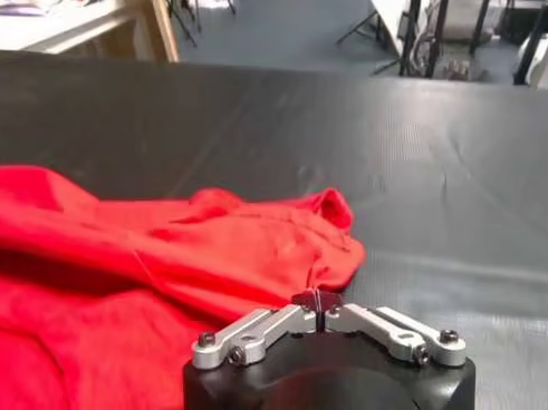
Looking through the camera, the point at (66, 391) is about 0.209m away.
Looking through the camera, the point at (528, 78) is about 2.108m away.
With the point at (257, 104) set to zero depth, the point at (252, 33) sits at 2.935m.
